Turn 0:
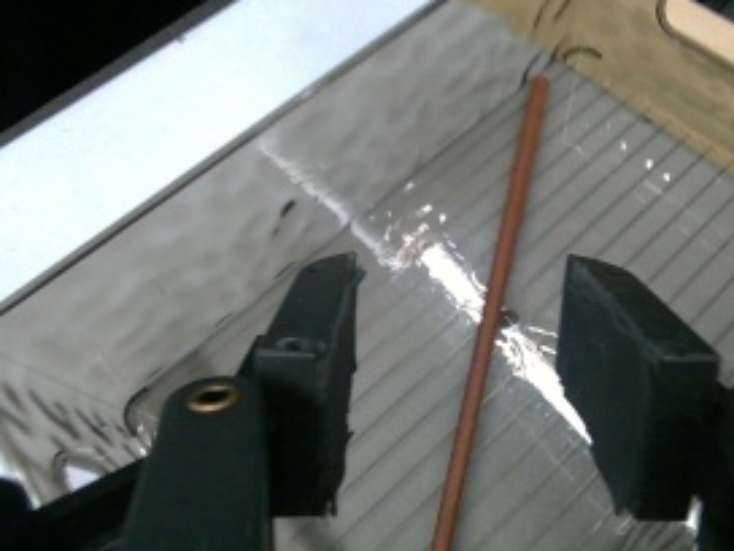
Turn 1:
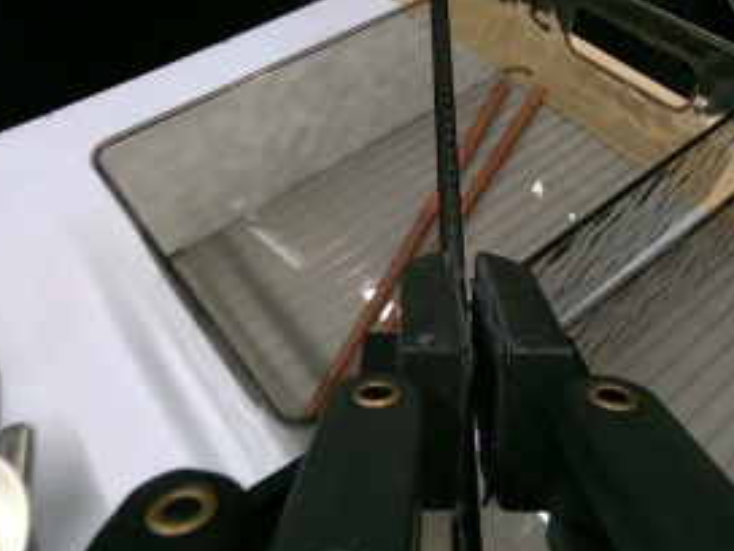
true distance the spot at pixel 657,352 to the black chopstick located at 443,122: 18.0 cm
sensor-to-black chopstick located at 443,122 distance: 12.3 cm
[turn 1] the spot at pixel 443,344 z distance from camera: 7.3 cm
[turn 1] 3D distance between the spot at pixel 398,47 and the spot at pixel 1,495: 26.0 cm
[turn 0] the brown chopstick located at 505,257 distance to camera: 22.0 cm
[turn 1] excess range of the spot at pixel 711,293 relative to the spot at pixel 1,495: 5.6 cm
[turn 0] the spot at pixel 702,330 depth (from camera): 20.0 cm
